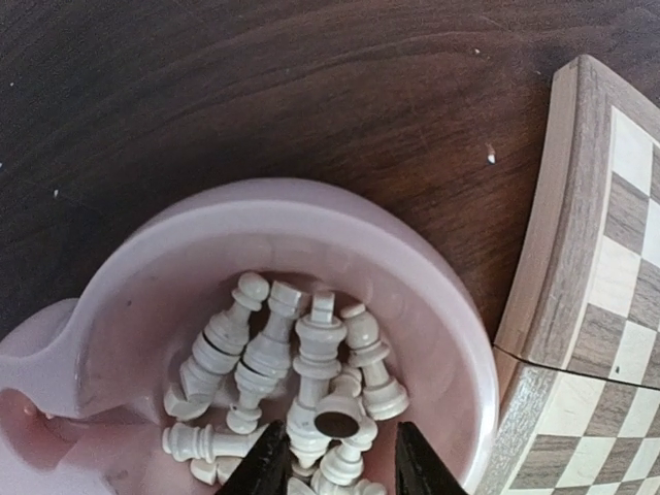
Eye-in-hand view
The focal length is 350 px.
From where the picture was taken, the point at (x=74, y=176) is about 12.5 cm away.
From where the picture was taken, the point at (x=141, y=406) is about 11.0 cm away.
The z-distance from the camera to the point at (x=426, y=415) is 10.9 cm.
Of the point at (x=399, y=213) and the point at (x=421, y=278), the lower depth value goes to the point at (x=421, y=278).
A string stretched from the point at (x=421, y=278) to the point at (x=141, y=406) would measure 11.1 cm.
